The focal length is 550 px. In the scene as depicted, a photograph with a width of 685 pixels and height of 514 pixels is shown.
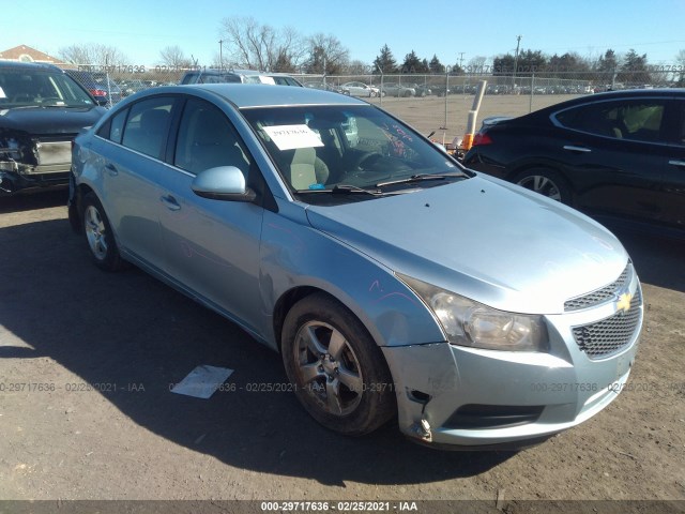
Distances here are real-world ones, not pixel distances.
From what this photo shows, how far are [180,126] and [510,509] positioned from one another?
121 inches

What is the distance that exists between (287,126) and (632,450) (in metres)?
2.62

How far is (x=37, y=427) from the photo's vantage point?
2.93m

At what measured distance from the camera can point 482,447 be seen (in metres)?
2.36

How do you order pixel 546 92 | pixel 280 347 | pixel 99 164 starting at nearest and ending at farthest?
pixel 280 347 < pixel 99 164 < pixel 546 92

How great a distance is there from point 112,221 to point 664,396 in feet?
13.6

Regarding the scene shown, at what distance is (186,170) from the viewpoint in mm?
3637

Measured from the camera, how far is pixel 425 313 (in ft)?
7.52

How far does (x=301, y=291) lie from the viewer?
2.83m

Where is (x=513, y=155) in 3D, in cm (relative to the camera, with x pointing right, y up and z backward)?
(192, 113, -612)

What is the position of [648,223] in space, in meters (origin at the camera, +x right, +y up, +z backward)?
(2.95, 0.33, -5.27)

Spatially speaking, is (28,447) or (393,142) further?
(393,142)

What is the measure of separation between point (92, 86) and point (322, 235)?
16.0 metres

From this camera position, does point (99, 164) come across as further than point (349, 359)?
Yes

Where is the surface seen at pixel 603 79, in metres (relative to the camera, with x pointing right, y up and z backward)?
(10.63, 7.23, -22.27)

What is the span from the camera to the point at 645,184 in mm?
5211

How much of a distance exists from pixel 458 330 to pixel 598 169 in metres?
4.02

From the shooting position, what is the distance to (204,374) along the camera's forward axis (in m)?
3.41

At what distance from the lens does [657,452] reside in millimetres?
2748

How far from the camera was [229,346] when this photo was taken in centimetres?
375

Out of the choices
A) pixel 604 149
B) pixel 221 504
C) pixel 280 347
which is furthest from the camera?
pixel 604 149

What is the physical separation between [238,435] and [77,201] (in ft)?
10.7

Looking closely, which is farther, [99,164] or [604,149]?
[604,149]
